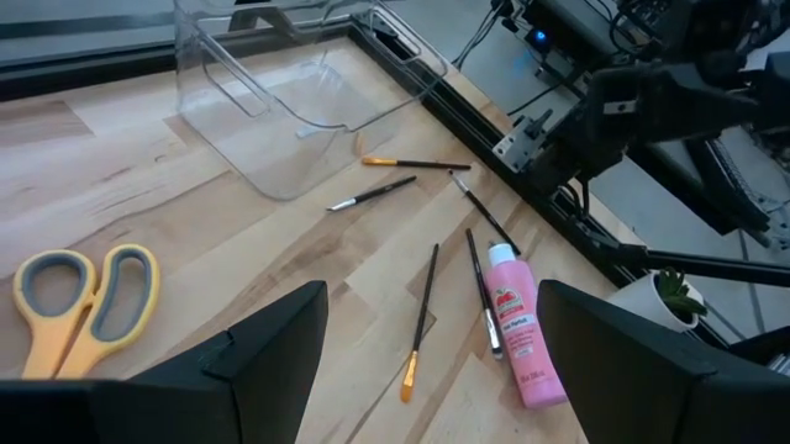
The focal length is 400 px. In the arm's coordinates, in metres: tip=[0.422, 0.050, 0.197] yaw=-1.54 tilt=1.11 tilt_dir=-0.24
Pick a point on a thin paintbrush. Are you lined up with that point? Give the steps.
Thin paintbrush: at (407, 387)
Where the gripper would land, going straight down: (257, 442)
Offset right in the picture ≈ 0.109 m
Offset up in the picture ≈ 0.050 m
Picture right, in the arm's axes = (cos(yaw), sin(yaw)) = (cos(-1.54), sin(-1.54)) = (0.031, -1.000)
Picture up, in the arm's axes = (-sin(yaw), cos(yaw)) = (1.000, 0.031)
Move = offset right × picture right + offset up × picture up = 0.109 × (0.031, -1.000) + 0.050 × (1.000, 0.031) = (0.053, -0.107) m
Goal = tip + move = (0.422, 0.050) + (0.053, -0.107) = (0.475, -0.057) m
Length of the move = √(0.053² + (-0.107)²) = 0.119 m
Lined up (within 0.02 m)? 0.119 ≥ 0.02, so no
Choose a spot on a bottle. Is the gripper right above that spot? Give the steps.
Bottle: at (509, 276)
Where the gripper would land, going straight down: (257, 442)
Offset right in the picture ≈ 0.207 m
Offset up in the picture ≈ 0.164 m
Picture right, in the arm's axes = (cos(yaw), sin(yaw)) = (cos(-1.54), sin(-1.54)) = (0.031, -1.000)
Picture up, in the arm's axes = (-sin(yaw), cos(yaw)) = (1.000, 0.031)
Move = offset right × picture right + offset up × picture up = 0.207 × (0.031, -1.000) + 0.164 × (1.000, 0.031) = (0.170, -0.202) m
Goal = tip + move = (0.422, 0.050) + (0.170, -0.202) = (0.592, -0.152) m
Length of the move = √(0.170² + (-0.202)²) = 0.264 m
Lined up (within 0.02 m)? 0.264 ≥ 0.02, so no
